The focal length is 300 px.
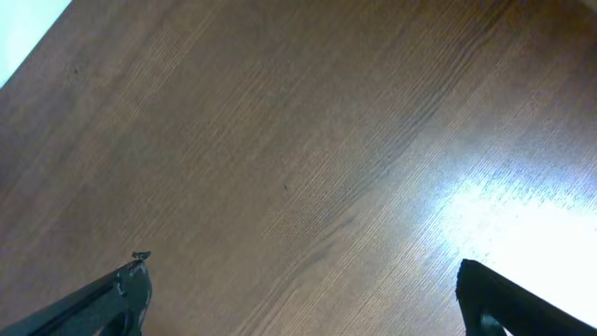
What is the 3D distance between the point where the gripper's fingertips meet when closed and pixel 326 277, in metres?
0.275

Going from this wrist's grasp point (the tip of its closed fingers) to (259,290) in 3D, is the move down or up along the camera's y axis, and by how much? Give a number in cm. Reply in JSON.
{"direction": "down", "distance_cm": 10.9}

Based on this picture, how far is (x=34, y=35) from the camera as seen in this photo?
35.0 cm

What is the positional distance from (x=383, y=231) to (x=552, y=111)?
0.246 meters

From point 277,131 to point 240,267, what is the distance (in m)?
0.164

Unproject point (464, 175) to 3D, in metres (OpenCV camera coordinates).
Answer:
(0.197, 0.011, 0.353)

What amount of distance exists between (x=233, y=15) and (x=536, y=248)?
45.1 cm

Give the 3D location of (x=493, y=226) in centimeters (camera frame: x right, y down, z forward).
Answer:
(23.2, 7.0, 35.2)

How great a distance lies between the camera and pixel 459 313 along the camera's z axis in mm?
350

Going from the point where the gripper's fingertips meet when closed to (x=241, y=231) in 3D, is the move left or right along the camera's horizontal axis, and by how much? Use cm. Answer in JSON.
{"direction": "left", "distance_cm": 6.3}

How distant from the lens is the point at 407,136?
354 mm

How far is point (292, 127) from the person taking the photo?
354mm

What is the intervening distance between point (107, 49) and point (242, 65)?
0.163m

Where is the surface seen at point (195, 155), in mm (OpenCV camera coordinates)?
(-117, -13, 354)

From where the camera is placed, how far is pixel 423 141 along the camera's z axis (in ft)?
1.161

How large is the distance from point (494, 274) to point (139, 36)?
1.341ft

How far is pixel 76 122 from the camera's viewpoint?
35.5cm

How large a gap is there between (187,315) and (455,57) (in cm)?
43.6

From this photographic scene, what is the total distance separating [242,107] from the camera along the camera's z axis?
355 millimetres

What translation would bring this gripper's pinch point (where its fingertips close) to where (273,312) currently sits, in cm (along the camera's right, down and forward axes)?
(-2.5, 13.4, 25.5)

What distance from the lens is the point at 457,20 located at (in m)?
0.357

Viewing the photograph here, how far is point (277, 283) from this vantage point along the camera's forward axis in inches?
13.79
